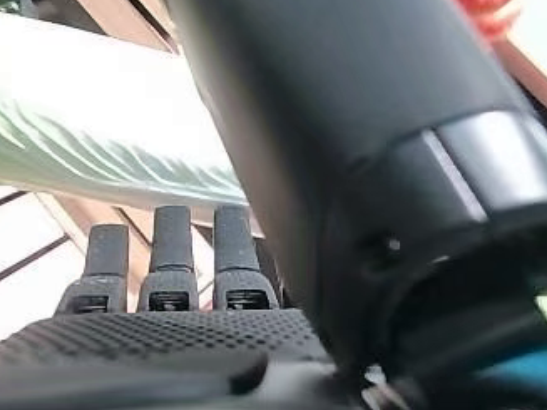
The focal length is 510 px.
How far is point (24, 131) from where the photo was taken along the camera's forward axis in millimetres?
196

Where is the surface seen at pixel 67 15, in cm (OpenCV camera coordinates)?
(-22.6, -20.9, 52.6)

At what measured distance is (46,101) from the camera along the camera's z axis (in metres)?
0.198

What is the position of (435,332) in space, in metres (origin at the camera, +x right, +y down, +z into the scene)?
(0.018, 0.014, 0.061)

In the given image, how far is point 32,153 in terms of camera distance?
20.0 centimetres

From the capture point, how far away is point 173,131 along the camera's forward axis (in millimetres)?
213

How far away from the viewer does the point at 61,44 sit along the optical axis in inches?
8.25

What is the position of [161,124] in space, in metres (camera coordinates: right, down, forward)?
(-0.048, -0.035, 0.212)

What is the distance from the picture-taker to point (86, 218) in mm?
553

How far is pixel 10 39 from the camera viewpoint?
0.657 feet

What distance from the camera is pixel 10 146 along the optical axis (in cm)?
19.7

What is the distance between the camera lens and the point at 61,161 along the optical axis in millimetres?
203
